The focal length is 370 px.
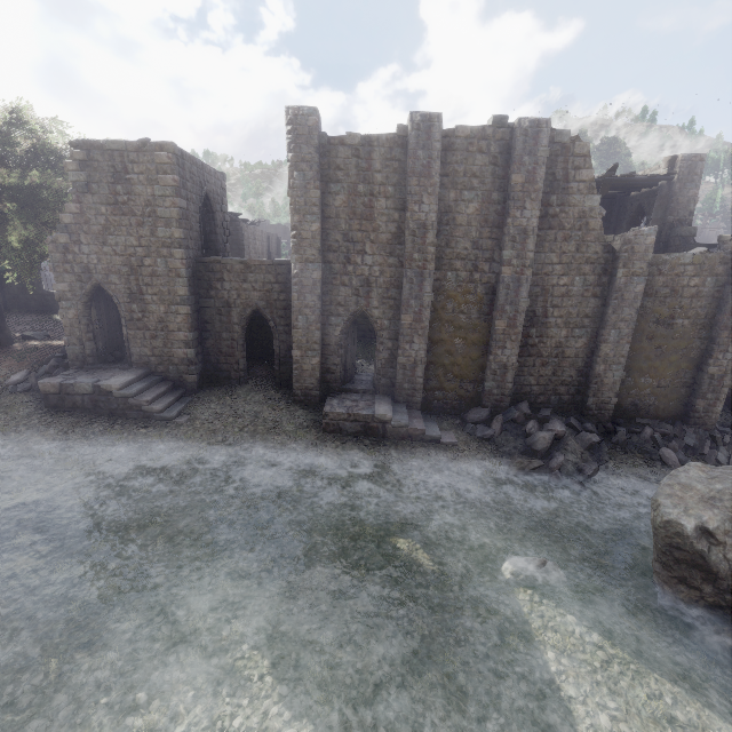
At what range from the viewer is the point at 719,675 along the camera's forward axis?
8.44m

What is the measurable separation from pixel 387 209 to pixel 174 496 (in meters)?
13.9

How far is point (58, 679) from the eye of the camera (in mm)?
7293

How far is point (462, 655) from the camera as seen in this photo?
8391 millimetres

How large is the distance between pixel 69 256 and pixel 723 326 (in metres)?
29.3

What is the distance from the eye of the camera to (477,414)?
17.7 m

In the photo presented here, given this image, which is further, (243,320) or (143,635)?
(243,320)

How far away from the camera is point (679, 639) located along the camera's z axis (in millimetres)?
9195

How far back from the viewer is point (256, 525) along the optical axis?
11.6 metres

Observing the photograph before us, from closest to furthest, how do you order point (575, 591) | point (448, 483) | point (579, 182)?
point (575, 591) → point (448, 483) → point (579, 182)

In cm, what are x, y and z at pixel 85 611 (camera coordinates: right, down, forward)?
(-662, 579, 863)

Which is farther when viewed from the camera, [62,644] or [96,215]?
[96,215]

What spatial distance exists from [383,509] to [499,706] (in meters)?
5.93

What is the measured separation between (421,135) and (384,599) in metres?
16.2

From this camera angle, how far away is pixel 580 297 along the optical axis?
1664 cm

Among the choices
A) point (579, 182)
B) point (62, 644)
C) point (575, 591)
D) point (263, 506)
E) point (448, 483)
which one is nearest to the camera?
point (62, 644)

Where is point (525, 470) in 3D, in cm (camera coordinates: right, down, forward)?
(654, 429, 1500)

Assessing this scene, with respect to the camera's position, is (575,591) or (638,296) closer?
(575,591)

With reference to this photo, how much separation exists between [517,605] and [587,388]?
461 inches

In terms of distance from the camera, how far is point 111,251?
1620 centimetres

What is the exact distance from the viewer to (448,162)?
1525 cm

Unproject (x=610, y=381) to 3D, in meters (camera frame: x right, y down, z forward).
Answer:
(11.53, 0.73, 17.28)

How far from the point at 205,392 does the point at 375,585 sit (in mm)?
12513
